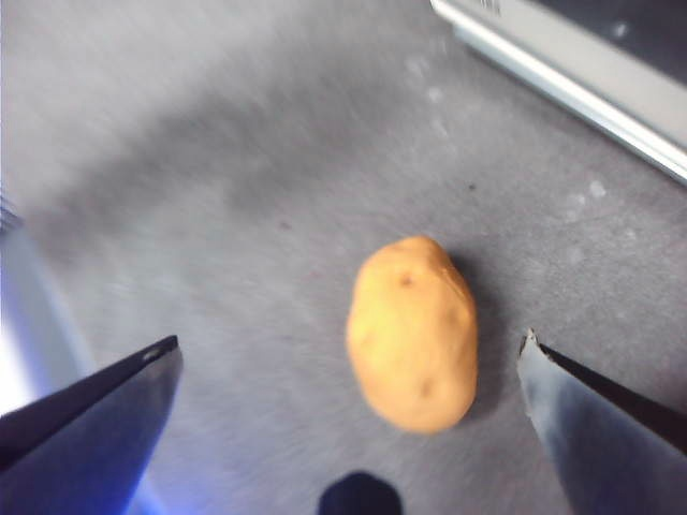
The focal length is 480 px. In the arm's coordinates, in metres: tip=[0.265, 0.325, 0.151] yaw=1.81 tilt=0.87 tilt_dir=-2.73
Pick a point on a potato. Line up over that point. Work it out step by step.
Potato: at (413, 333)
Where the gripper would land: (390, 411)
Gap right in the picture ≈ 0.013 m
Gap up in the picture ≈ 0.030 m
Picture right, in the arm's axes = (cos(yaw), sin(yaw)) = (cos(1.81), sin(1.81)) = (-0.237, 0.972)
Picture up, in the arm's axes = (-sin(yaw), cos(yaw)) = (-0.972, -0.237)
Move = gap right × picture right + gap up × picture up = 0.013 × (-0.237, 0.972) + 0.030 × (-0.972, -0.237) = (-0.032, 0.006) m
New position = tip + move = (0.265, 0.325) + (-0.032, 0.006) = (0.233, 0.331) m
Length of the move = √((-0.032)² + 0.006²) = 0.033 m
Lined up to begin with (within 0.02 m)? 0.033 ≥ 0.02, so no
